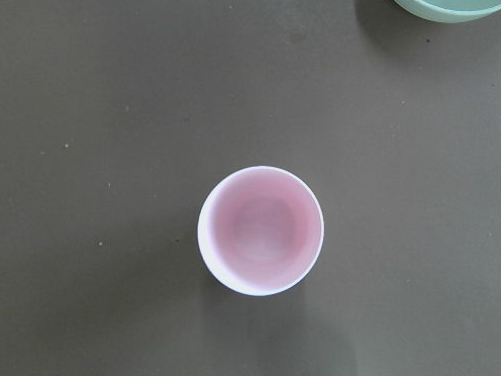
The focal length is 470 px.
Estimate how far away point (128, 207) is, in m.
0.362
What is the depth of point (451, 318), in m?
0.359
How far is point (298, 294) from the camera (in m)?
0.358
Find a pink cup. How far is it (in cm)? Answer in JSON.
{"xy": [261, 216], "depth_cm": 36.5}
